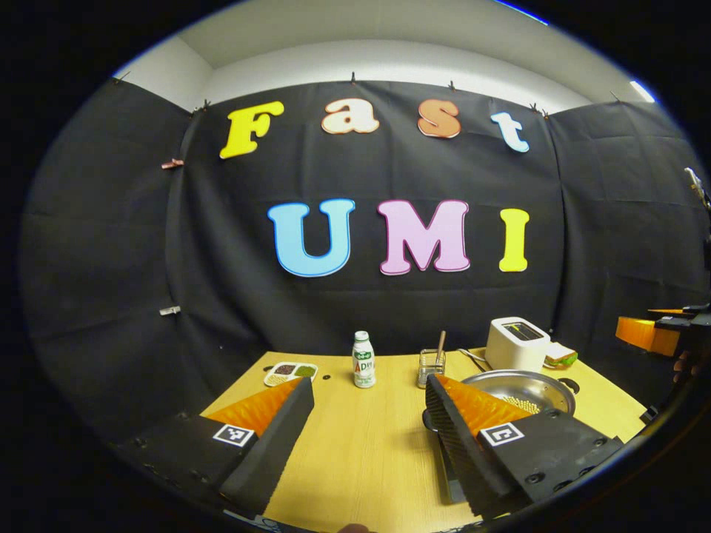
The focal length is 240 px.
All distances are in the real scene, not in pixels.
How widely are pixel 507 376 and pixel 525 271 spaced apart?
653 millimetres

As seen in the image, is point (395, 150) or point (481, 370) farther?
point (395, 150)

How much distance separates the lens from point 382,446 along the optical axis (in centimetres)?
35.9

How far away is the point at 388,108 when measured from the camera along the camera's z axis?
805mm

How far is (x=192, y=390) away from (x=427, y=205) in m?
1.375

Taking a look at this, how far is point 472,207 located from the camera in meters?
0.831

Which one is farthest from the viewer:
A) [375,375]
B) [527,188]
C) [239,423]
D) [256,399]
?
[527,188]

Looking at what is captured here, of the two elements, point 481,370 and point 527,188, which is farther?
point 527,188

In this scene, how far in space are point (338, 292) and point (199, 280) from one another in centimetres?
60.3

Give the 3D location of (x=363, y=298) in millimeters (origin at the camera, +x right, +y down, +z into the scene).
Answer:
(29, 137, 882)

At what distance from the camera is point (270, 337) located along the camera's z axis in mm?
861

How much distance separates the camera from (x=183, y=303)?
815 millimetres

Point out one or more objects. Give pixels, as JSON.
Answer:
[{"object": "pot", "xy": [529, 389]}, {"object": "wooden table", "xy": [352, 451]}]

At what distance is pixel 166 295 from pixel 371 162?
1.060m

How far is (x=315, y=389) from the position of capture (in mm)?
605

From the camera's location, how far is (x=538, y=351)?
43.6 centimetres

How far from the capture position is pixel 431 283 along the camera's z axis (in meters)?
0.869

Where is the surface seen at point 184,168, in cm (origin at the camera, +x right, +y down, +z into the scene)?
(-82.5, -53.7, 82.2)
